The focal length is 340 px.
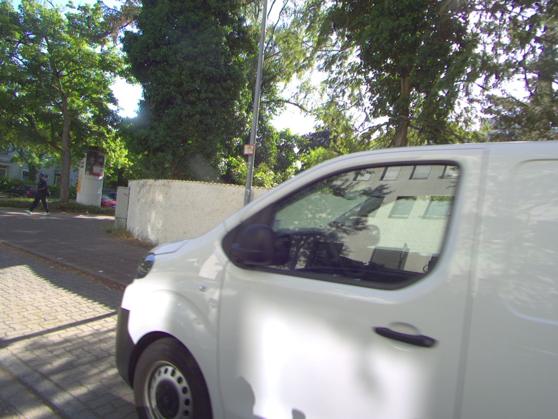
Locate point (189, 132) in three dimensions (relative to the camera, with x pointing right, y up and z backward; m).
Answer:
(-3.04, 2.52, -11.81)

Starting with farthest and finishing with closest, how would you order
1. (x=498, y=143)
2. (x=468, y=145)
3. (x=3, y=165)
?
(x=3, y=165) > (x=468, y=145) > (x=498, y=143)

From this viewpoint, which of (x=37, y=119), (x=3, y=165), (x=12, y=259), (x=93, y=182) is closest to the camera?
(x=12, y=259)

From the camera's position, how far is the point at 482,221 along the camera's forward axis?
114cm

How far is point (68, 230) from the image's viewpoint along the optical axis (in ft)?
34.6

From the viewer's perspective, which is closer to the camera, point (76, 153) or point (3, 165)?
point (76, 153)

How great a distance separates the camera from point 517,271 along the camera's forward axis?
1217 mm

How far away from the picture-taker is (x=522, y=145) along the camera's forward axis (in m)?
1.32

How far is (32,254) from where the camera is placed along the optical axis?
6.96 meters

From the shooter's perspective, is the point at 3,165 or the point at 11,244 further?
the point at 3,165

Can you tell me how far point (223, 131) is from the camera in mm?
12675

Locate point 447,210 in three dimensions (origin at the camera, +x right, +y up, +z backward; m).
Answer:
(0.69, -0.01, -1.39)

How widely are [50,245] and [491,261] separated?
902 centimetres

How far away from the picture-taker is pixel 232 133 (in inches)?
489

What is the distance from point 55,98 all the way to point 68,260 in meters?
14.7

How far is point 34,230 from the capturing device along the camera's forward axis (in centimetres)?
978

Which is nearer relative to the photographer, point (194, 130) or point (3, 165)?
point (194, 130)

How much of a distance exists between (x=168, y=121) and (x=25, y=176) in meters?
46.7

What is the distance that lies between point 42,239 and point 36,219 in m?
5.47

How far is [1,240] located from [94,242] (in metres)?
1.88

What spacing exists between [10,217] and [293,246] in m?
14.8

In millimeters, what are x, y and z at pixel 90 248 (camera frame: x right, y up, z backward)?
(-4364, -881, -8011)

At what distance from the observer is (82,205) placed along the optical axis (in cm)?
1800
